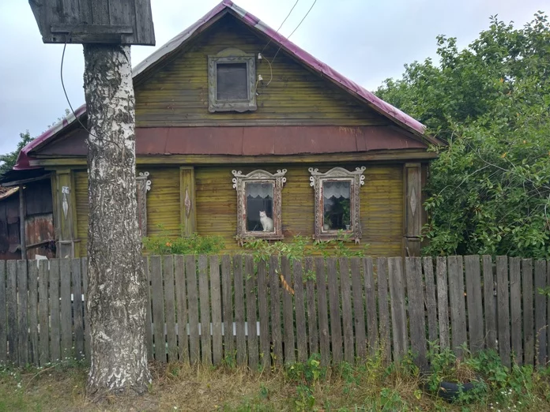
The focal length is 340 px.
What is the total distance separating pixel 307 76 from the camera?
7.01 metres

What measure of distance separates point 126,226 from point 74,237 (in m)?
4.24

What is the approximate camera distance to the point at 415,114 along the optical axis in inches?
381

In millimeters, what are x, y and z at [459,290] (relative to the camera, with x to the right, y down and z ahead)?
(2169, 988, 4012)

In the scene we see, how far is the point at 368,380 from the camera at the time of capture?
3.79m

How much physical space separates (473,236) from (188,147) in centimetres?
515

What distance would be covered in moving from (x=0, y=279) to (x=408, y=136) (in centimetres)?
686

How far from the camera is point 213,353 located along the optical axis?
415 centimetres

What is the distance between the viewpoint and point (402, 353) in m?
4.04

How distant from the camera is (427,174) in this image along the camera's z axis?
683 cm

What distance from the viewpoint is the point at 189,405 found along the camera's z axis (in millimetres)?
3477

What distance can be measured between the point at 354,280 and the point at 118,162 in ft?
9.65

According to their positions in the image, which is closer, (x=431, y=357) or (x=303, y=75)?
(x=431, y=357)

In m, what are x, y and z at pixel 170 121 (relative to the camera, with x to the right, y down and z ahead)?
(-2.15, -1.73, 7.02)

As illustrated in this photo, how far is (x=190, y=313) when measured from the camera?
416 centimetres

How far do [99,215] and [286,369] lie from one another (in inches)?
107

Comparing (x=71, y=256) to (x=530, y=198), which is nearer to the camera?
(x=530, y=198)

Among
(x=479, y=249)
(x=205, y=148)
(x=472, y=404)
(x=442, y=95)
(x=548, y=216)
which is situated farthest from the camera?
(x=442, y=95)

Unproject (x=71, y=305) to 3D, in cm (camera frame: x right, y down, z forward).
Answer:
(-254, 124, 426)

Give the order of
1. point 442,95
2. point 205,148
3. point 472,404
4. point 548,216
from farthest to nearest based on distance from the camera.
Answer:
point 442,95
point 205,148
point 548,216
point 472,404

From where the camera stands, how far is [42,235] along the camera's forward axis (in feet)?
26.6

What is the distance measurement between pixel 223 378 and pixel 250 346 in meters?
0.46

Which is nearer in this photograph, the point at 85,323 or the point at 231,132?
the point at 85,323
